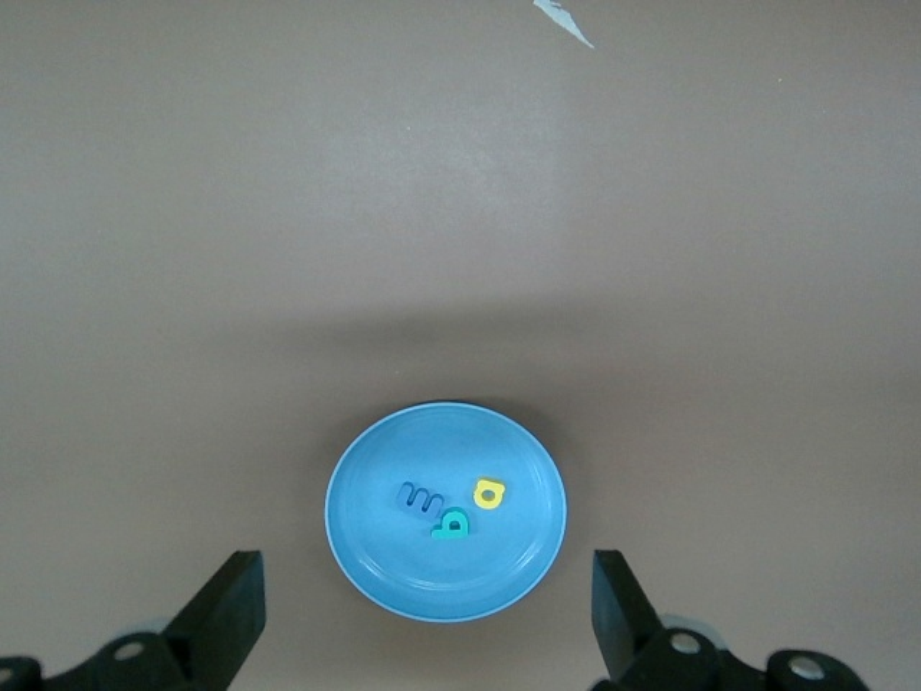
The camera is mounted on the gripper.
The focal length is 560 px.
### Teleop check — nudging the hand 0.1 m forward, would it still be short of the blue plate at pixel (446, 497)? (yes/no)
Yes.

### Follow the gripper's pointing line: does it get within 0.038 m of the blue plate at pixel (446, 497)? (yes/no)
No.

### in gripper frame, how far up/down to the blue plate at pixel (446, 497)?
0.088 m down.

